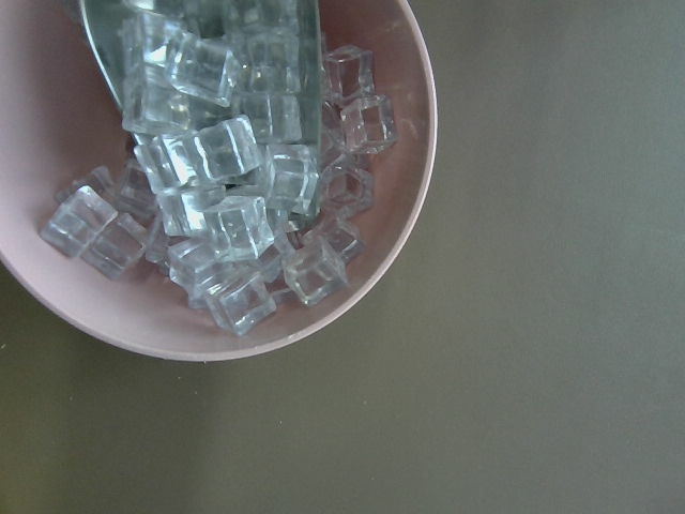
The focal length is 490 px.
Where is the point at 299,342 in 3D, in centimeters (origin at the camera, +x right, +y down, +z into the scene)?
(-2.8, 5.5, 31.4)

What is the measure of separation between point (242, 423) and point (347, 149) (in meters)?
0.19

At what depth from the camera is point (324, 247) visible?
233 mm

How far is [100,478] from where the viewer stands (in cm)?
31.7

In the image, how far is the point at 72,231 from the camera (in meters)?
0.24

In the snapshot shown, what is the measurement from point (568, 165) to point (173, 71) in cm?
23.6

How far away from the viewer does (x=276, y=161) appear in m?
0.22

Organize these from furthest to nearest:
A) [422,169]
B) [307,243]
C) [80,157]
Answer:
1. [80,157]
2. [307,243]
3. [422,169]

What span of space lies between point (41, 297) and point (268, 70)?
0.14m

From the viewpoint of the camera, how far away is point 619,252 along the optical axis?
0.32 meters

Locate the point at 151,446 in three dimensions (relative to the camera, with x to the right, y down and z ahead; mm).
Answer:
(-123, 122, 316)

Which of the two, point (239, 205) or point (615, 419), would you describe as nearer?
point (239, 205)

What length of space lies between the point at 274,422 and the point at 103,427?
0.11 metres

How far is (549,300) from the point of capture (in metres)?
0.32

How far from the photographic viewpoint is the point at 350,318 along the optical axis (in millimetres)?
314

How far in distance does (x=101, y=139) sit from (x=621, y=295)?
328 mm

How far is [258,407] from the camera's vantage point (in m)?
0.32

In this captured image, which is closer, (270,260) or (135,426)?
(270,260)

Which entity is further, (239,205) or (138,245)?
(138,245)

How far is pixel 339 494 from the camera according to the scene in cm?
32.3

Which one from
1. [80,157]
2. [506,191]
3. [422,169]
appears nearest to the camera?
[422,169]

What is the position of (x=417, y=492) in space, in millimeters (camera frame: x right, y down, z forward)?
(49, 156, 325)

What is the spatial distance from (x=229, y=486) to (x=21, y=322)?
16.6 cm
